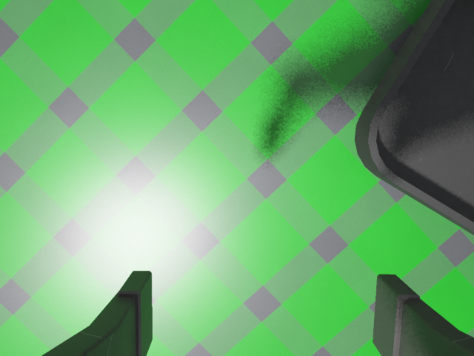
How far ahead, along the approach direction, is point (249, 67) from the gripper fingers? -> 5.3 in.
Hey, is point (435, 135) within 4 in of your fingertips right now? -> Nope.
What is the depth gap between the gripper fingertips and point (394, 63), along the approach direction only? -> 5.0 in.
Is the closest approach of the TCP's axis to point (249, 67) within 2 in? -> Nope.
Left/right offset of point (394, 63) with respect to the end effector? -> Right by 3.4 in.
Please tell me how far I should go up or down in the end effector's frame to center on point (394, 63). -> Up by 3.5 in.
